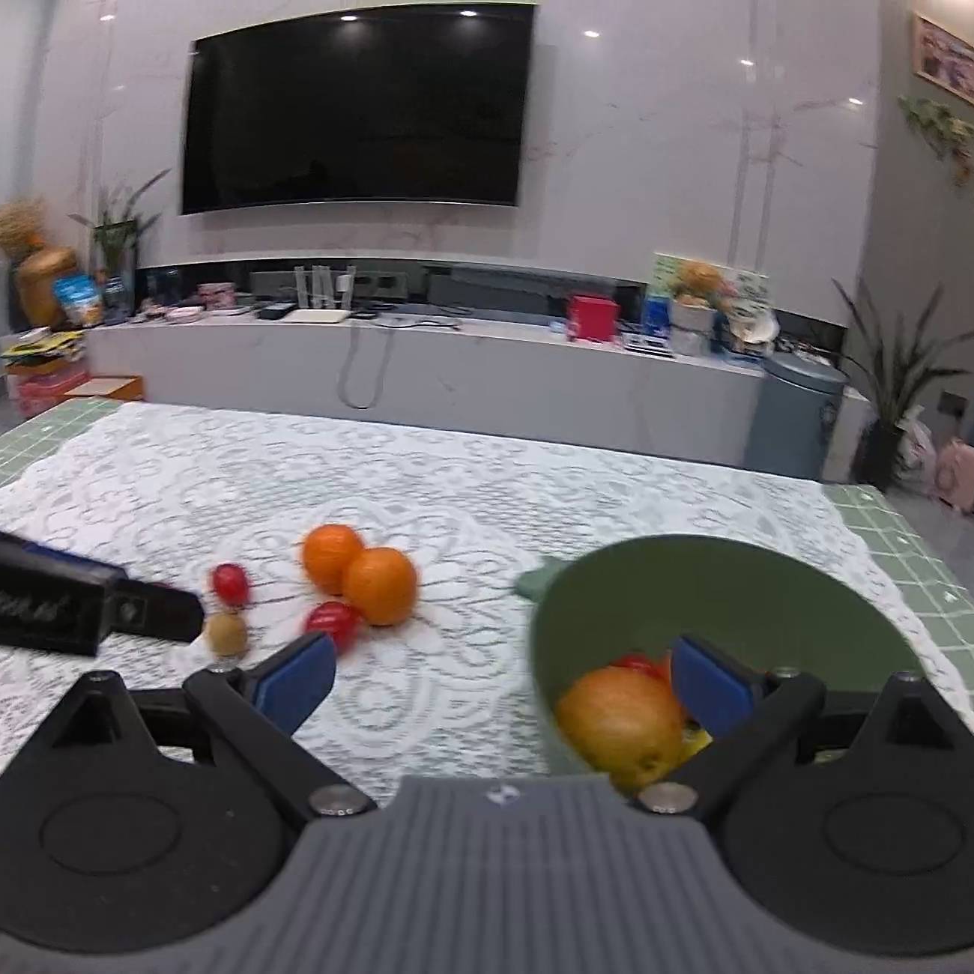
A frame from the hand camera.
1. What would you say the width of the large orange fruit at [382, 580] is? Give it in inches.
I'd put it at 1.7 inches.
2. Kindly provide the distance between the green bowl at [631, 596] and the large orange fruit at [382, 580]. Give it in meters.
Roughly 0.143 meters.
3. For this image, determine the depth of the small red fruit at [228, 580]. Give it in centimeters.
Roughly 32.9 centimeters from the viewpoint.
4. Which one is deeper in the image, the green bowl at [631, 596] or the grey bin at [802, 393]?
Farther: the grey bin
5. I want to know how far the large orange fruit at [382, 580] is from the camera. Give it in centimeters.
Roughly 32.2 centimeters from the viewpoint.
